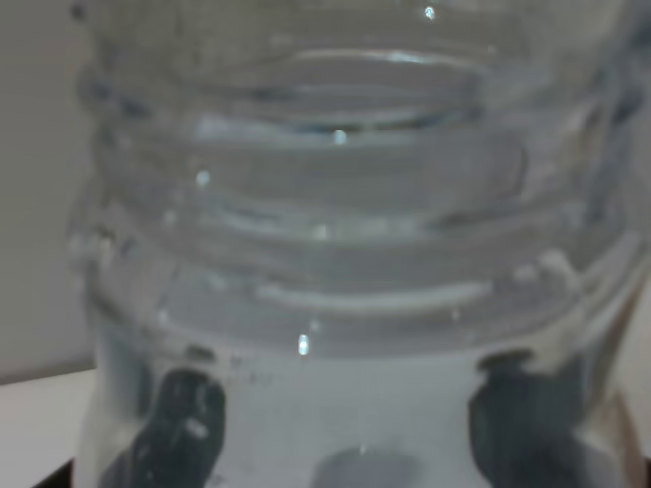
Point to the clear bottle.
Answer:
[335,254]

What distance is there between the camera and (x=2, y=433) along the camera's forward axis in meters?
0.26

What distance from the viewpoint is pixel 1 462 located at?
25.1cm
